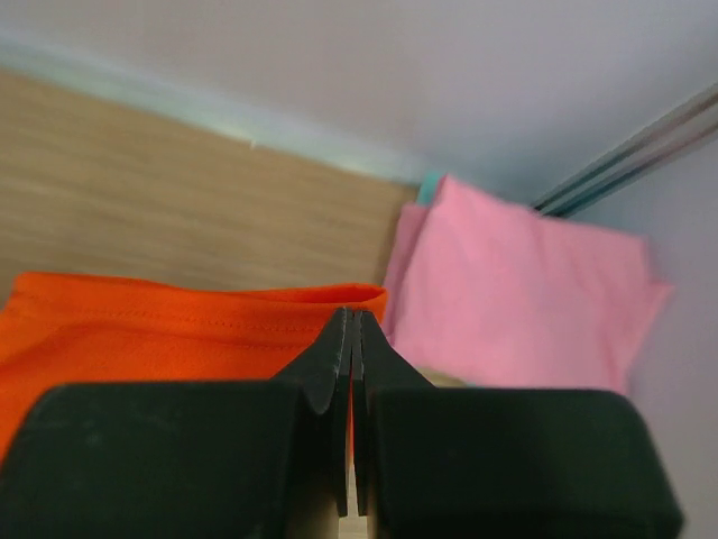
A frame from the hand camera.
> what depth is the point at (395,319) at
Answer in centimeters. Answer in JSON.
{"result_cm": 39.8}
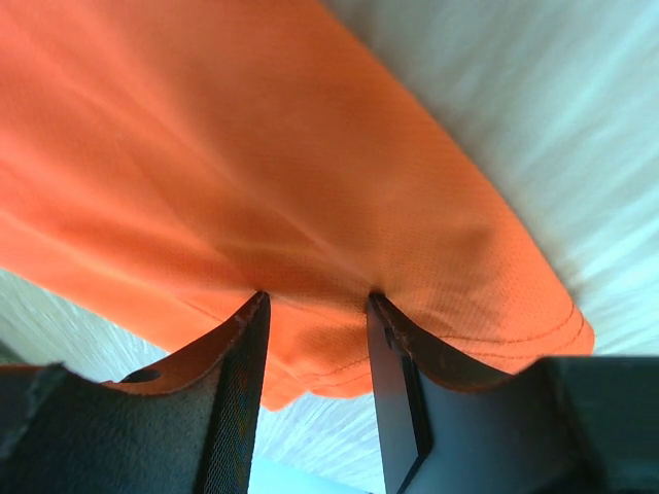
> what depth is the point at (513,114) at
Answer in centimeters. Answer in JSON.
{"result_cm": 8.1}
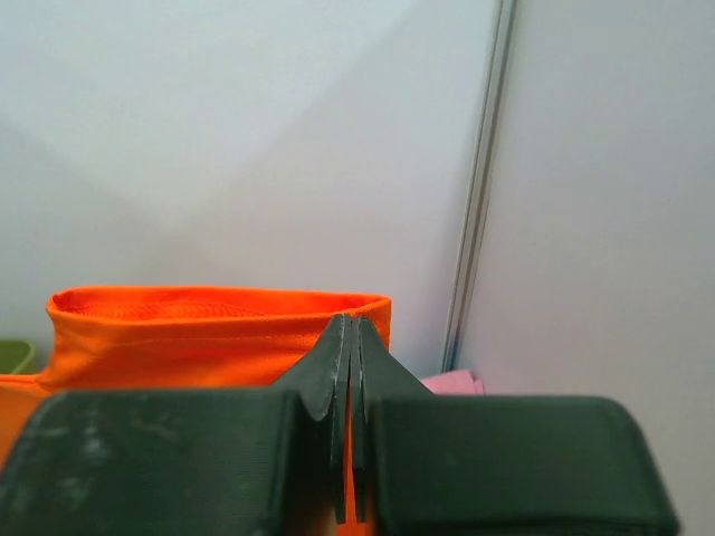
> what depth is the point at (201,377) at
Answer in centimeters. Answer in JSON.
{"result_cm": 19.0}
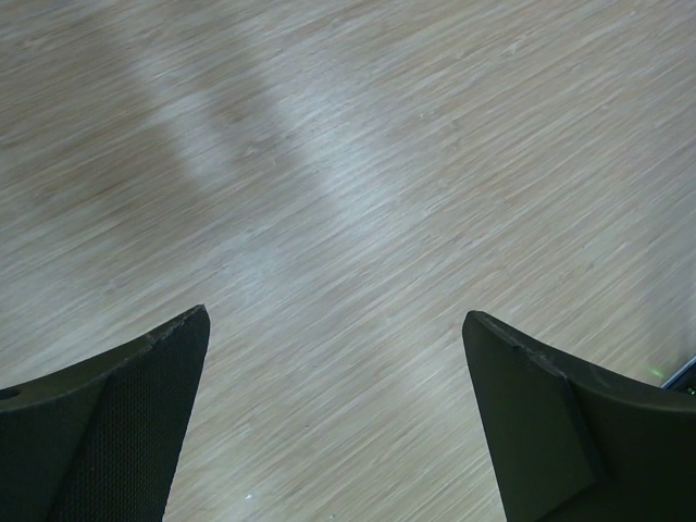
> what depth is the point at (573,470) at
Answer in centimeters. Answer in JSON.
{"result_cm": 8.1}
